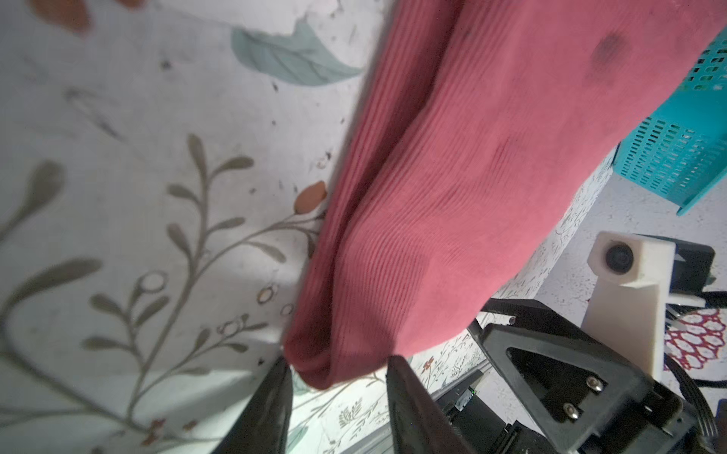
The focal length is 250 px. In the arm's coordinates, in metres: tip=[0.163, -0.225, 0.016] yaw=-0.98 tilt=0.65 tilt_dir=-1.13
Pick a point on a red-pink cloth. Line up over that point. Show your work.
Red-pink cloth: at (513, 87)
Where the gripper would land: (341, 372)
Error right in the picture ≈ 0.059 m
Error up in the picture ≈ 0.086 m
Picture right, in the arm's axes = (cos(yaw), sin(yaw)) = (cos(-0.98), sin(-0.98)) = (0.557, -0.830)
Picture up, in the arm's axes = (-sin(yaw), cos(yaw)) = (0.830, 0.557)
Move = error right × picture right + error up × picture up = 0.059 × (0.557, -0.830) + 0.086 × (0.830, 0.557) = (0.104, -0.001) m
Goal = tip + move = (0.163, -0.225) + (0.104, -0.001) = (0.267, -0.226) m
Distance to move = √(0.104² + (-0.001)²) = 0.104 m
Lined up before the move (within 0.02 m)? 0.104 ≥ 0.02, so no
